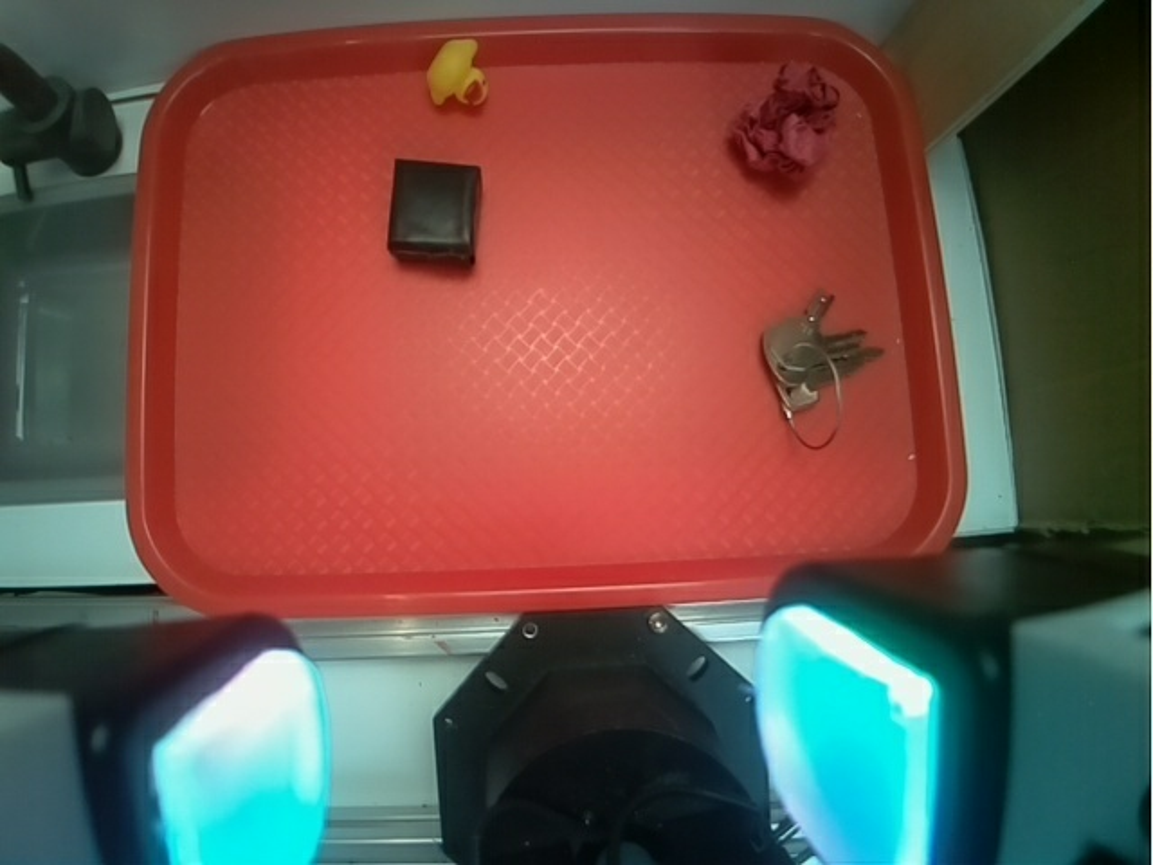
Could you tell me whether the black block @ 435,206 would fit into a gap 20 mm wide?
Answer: nope
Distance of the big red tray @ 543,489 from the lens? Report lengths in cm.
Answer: 29.5 cm
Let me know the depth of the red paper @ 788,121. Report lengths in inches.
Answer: 10.8 in
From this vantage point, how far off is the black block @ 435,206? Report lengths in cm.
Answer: 28.4 cm
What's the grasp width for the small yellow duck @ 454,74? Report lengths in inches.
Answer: 1.1 in
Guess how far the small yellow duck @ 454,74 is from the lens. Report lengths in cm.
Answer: 29.6 cm
